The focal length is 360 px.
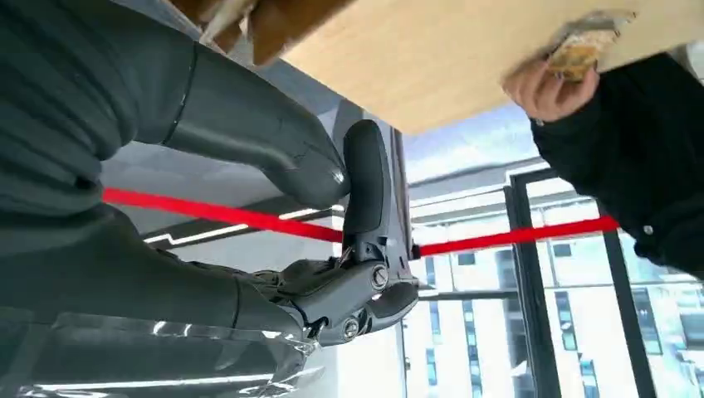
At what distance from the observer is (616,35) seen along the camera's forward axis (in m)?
0.404

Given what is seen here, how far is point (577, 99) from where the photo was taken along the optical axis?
45.9 centimetres

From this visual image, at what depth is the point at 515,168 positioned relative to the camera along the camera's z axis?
3.206 metres

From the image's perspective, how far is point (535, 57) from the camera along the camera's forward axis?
1.469ft

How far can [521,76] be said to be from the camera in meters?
0.461

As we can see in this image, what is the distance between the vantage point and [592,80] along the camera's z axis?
449 mm
